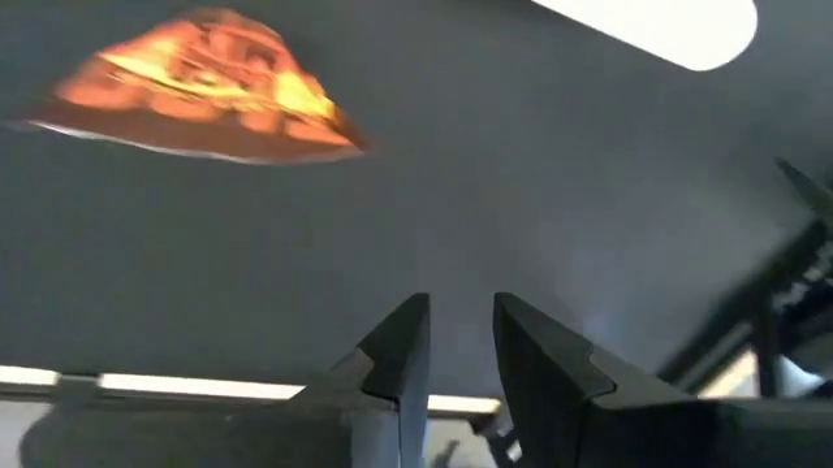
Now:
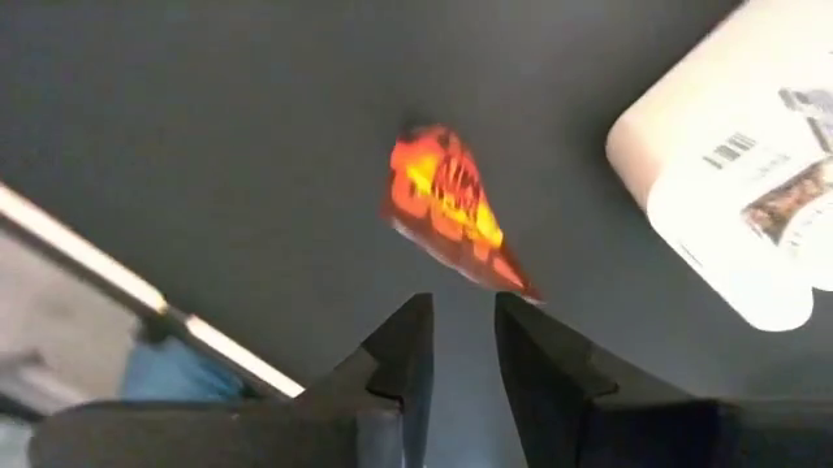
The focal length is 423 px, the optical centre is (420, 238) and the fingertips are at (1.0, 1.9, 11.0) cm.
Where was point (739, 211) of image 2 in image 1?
out of view
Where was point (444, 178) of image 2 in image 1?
[197, 58]
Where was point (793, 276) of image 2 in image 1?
out of view
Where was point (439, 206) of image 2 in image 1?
[177, 89]
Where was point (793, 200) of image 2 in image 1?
out of view
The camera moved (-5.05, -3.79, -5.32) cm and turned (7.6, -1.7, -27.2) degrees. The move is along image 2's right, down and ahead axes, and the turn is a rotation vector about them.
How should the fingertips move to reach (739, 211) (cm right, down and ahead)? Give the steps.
Same point in image 1: out of view, so can't triangulate
Estimated depth ≈ 20.0 cm
Right of the camera ≈ 15.3 cm
Down from the camera ≈ -1.3 cm
From the fingertips = (right, down, depth) − fingertips = (15.3, -1.3, 20.0) − (1.0, 1.9, 11.0) = (14.3, -3.2, 9.0) cm
Between the fingers? no
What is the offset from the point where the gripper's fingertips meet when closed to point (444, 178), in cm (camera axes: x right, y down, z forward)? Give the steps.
Same point in image 1: (197, 58)
Lens distortion: small
Corrected for the turn = (197, 58) rotated by (-7.6, 1.7, 27.2) degrees = (311, 49)
Shift in x = 311 − 444 = -133 px
Pixels from centre = 311 − 420 = -109 px
Depth = (focal length × move right − pixels from centre × move ahead) ÷ shift = (423 × (-5.05) − (-109) × (-5.32)) ÷ (-133) = (-2136.15 − 579.88) ÷ (-133) = -2716.03 ÷ (-133) = 20.4 cm
Right of the camera = (x − centre x) × depth ÷ focal length = (444 − 420) × 20.4 ÷ 423 = 1.2 cm
Down from the camera = (y − centre y) × depth ÷ focal length = (178 − 238) × 20.4 ÷ 423 = -2.9 cm
From the fingertips = (right, down, depth) − fingertips = (1.2, -2.9, 20.4) − (1.0, 1.9, 11.0) = (0.2, -4.8, 9.4) cm
Between the fingers? no
